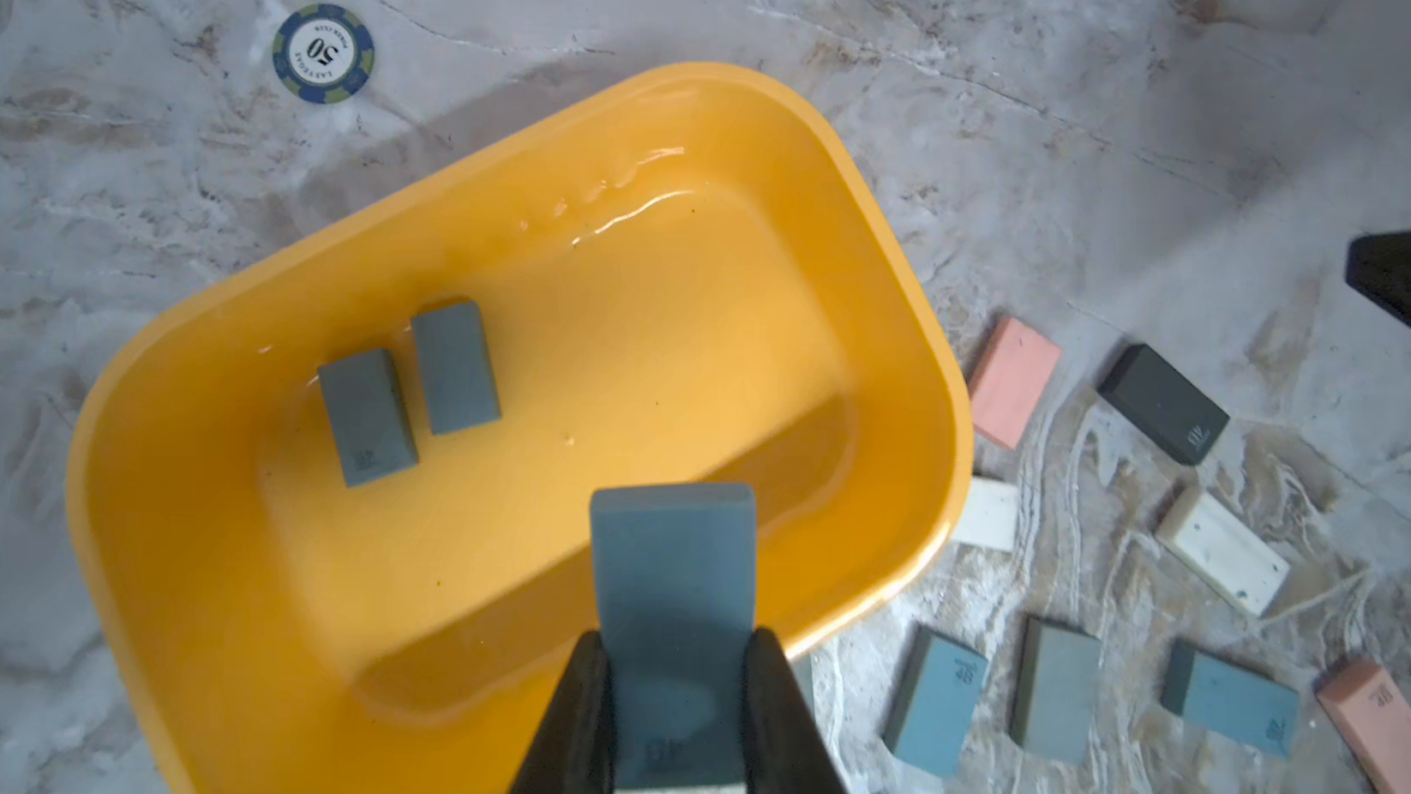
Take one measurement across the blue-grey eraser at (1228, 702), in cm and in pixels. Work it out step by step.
Physical size: about 2.5 cm
Edge pixels: (1216, 731), (1244, 668)
Apparent size = sqrt((1244 - 1216)^2 + (731 - 668)^2) = 69 px
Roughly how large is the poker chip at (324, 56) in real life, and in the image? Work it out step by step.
Physical size: about 4.0 cm
Edge pixels: (295, 12), (351, 95)
Apparent size = sqrt((351 - 295)^2 + (95 - 12)^2) = 100 px
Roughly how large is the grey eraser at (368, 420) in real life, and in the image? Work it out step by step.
Physical size: about 4.3 cm
Edge pixels: (352, 356), (382, 475)
Apparent size = sqrt((382 - 352)^2 + (475 - 356)^2) = 123 px
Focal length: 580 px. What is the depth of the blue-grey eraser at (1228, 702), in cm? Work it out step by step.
Distance from the camera = focal length * physical size / apparent size = 580 * 2.5 / 69 = 21.0 cm
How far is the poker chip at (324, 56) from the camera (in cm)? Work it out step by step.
Distance from the camera = focal length * physical size / apparent size = 580 * 4.0 / 100 = 23.2 cm
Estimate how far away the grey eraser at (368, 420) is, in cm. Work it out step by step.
Distance from the camera = focal length * physical size / apparent size = 580 * 4.3 / 123 = 20.3 cm
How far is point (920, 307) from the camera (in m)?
0.172
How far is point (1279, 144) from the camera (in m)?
0.256
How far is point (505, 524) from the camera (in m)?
0.220
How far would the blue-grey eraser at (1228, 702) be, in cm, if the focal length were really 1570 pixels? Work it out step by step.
Distance from the camera = focal length * physical size / apparent size = 1570 * 2.5 / 69 = 56.9 cm
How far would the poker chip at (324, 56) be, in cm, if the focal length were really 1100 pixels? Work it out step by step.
Distance from the camera = focal length * physical size / apparent size = 1100 * 4.0 / 100 = 44.0 cm
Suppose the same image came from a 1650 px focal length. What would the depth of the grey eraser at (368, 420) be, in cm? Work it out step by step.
Distance from the camera = focal length * physical size / apparent size = 1650 * 4.3 / 123 = 57.7 cm
